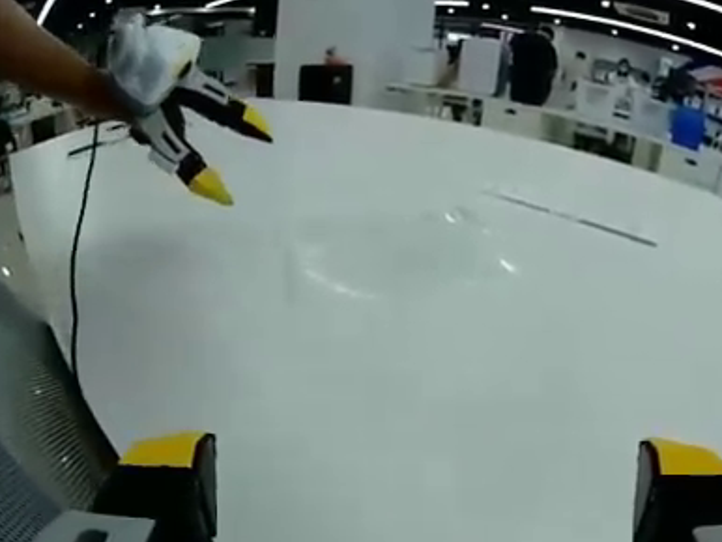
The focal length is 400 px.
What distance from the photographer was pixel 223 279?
14.14 inches

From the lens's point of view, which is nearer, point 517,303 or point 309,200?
point 517,303

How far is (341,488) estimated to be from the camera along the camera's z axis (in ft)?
0.611

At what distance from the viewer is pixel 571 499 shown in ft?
0.552

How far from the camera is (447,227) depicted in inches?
18.72

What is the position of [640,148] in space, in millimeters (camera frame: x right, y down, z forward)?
(2792, -1241, 3139)

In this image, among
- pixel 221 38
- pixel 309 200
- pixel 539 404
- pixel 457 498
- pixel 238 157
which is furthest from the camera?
pixel 221 38

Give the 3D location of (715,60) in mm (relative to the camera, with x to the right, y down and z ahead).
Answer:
(4637, -2848, 3120)

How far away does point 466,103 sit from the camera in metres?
2.228

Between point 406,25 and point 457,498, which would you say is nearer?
point 457,498

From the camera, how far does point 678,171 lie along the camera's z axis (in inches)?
61.63

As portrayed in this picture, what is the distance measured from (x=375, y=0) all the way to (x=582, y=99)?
147.2 centimetres

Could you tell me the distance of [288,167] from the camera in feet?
2.216

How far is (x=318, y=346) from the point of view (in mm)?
285

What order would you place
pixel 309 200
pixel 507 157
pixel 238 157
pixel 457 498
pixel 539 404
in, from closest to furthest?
pixel 457 498
pixel 539 404
pixel 309 200
pixel 238 157
pixel 507 157

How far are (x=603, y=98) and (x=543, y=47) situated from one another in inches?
23.31

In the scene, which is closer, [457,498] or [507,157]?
[457,498]

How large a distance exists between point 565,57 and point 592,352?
5357 millimetres

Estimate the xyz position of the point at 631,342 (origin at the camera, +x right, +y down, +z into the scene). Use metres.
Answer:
(0.229, 0.066, 0.279)

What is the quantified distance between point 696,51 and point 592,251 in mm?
5739

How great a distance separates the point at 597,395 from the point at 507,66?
2387 millimetres

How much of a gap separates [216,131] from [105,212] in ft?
1.826

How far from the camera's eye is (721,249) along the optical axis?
0.449 m
